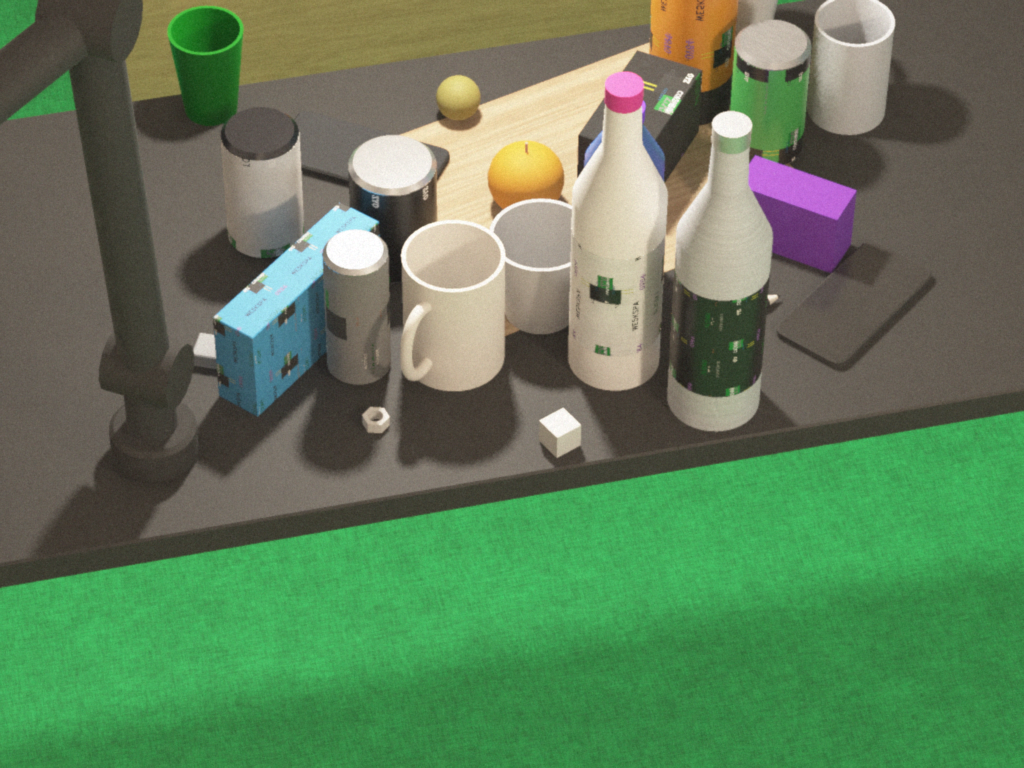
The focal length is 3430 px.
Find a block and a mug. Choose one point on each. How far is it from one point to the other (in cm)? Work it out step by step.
Block: pixel (559, 432), depth ≈ 277.5 cm
Mug: pixel (453, 306), depth ≈ 276.9 cm
Gap in the image plane ≈ 13.3 cm
Depth gap = 277.5 - 276.9 = 0.6 cm
Distance = √(gap in the image plane² + depth gap²) = √(13.3² + 0.6²) = 13.3 cm
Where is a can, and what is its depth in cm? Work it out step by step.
Location: (394, 190)
Opposite edges: (392, 135), (392, 282)
Size in pixels = 282 - 135 = 147 px
Physical size ≈ 12.6 cm
Distance from the camera = focal length × physical size / size in pixels = 3430 × 12.6 / 147 = 294.0 cm
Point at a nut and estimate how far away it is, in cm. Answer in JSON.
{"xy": [375, 415], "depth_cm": 281.5}
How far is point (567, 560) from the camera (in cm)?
394.4
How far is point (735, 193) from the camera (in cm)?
265.2
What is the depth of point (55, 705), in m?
3.792
